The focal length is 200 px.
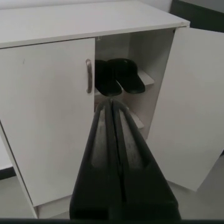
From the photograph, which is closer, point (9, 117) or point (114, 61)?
point (9, 117)

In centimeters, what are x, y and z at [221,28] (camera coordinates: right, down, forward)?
(33.9, -26.2, 67.2)

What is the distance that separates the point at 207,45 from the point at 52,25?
0.406 metres

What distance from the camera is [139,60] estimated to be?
81.1 cm

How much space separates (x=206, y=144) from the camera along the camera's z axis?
2.504 feet

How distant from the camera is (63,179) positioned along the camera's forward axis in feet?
2.457

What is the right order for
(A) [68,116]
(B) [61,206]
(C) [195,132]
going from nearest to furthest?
(A) [68,116], (C) [195,132], (B) [61,206]

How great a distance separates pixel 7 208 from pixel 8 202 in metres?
0.026

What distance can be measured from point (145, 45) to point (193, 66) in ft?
0.698

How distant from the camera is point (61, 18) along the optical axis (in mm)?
528

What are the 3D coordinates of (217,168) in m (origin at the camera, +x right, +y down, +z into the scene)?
(0.599, 0.327, 1.221)

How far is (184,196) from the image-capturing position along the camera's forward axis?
3.555 ft

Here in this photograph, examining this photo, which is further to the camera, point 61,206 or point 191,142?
point 61,206

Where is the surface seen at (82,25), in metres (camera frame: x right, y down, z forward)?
(-0.072, -0.206, 0.486)

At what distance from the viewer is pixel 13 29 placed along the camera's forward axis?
44.5cm

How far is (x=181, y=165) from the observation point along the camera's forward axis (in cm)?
86.7

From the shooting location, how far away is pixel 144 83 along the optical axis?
0.738 m

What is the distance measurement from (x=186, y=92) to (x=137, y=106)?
251mm

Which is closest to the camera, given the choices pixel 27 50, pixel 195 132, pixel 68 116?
pixel 27 50

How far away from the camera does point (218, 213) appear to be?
1.055m

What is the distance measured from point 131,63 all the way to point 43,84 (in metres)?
0.386

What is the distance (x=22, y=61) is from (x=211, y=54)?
487 millimetres
